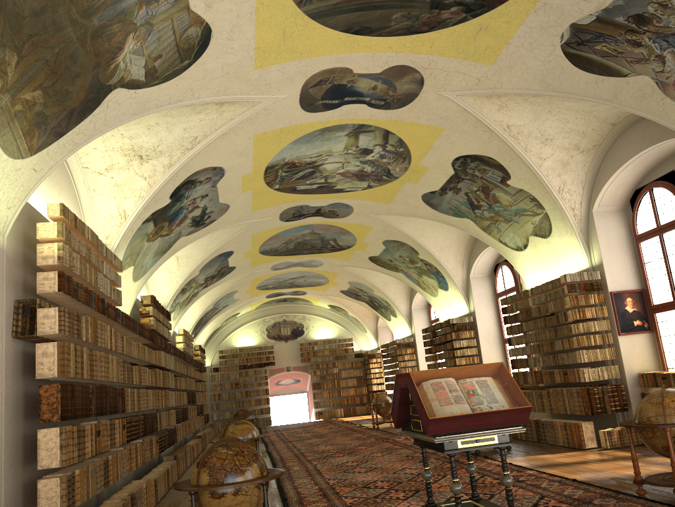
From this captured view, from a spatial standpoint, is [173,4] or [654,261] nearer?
[173,4]

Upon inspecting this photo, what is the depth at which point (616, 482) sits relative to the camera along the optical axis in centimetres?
896

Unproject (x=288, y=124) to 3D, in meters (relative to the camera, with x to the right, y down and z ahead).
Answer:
(-1.03, -2.96, 12.32)

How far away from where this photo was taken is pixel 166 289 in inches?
768

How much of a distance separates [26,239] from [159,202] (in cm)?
418

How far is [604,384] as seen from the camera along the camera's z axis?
13.3 metres

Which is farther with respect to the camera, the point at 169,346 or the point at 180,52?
the point at 169,346

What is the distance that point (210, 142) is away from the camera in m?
11.5

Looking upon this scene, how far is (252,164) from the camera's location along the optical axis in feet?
45.1

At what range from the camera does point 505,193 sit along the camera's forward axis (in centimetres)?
1473

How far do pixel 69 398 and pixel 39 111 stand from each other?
3.67 metres

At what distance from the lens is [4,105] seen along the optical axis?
6.39 metres

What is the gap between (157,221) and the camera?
1331 cm

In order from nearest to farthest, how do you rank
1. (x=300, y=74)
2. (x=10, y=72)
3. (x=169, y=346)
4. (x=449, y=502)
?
(x=10, y=72)
(x=449, y=502)
(x=300, y=74)
(x=169, y=346)

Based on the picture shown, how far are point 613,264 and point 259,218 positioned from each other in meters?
10.1

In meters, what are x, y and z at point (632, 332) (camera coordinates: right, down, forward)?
(6.62, 1.51, 13.12)

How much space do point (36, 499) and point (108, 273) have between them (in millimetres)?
4044

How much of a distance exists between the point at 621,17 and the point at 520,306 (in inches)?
332

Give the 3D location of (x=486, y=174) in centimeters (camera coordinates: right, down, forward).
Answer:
(367, -223, 1438)

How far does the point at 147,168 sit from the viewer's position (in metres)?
11.5

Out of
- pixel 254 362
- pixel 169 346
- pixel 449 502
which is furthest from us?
pixel 254 362

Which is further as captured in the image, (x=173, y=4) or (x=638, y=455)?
(x=638, y=455)

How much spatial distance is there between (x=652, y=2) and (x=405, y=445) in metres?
12.6
